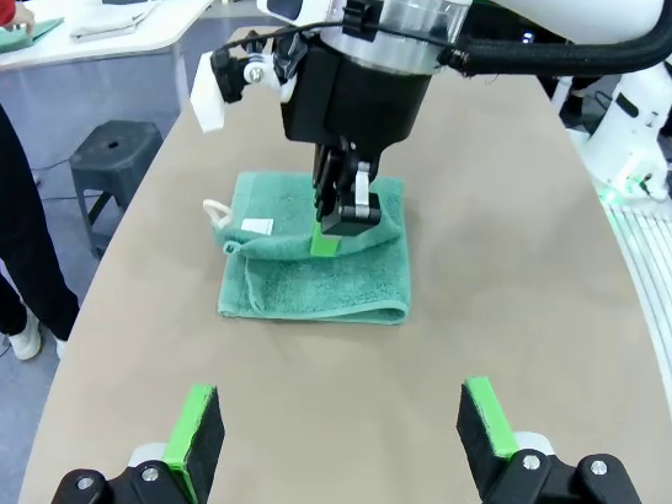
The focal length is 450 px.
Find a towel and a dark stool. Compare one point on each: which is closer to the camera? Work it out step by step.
Towel: at (318, 271), depth ~ 42.9 cm
Dark stool: at (113, 154), depth ~ 123.3 cm
Depths: 42.9 < 123.3
Answer: towel
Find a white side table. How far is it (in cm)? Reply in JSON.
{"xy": [182, 20], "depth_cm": 86.5}
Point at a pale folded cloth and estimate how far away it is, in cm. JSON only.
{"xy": [108, 20], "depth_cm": 85.8}
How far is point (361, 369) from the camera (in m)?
0.372
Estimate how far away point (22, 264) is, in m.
0.864
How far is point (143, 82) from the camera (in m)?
2.346
